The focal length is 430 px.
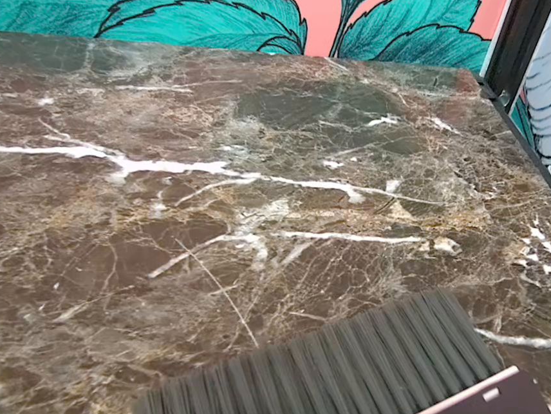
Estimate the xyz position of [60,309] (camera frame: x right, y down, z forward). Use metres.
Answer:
(-0.089, 0.044, 0.215)

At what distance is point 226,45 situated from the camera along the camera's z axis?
440 millimetres

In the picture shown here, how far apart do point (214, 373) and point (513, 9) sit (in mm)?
424

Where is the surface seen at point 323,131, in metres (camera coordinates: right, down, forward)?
(0.037, -0.049, 0.322)

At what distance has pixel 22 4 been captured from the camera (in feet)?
1.386

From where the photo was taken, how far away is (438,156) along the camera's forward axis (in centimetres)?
30.6

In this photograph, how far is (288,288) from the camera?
221 mm

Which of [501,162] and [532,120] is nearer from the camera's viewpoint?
[501,162]

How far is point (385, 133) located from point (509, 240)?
12.0 cm

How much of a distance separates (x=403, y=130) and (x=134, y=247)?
0.660 feet

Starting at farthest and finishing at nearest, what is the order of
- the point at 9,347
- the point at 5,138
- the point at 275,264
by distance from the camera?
the point at 5,138, the point at 275,264, the point at 9,347

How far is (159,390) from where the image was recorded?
184 millimetres

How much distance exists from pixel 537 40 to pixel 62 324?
45.1 cm

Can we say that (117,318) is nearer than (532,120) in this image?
Yes

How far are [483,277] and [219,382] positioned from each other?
0.488ft

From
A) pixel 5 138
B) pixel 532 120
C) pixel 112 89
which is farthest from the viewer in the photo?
pixel 532 120

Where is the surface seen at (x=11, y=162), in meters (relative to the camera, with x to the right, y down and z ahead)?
(-0.135, -0.019, 0.285)

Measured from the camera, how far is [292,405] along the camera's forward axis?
175mm

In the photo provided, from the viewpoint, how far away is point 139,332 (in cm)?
20.5

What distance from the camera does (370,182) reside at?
0.283 m

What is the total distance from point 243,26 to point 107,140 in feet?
0.615

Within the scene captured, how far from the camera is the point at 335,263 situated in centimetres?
23.3

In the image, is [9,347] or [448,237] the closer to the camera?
[9,347]
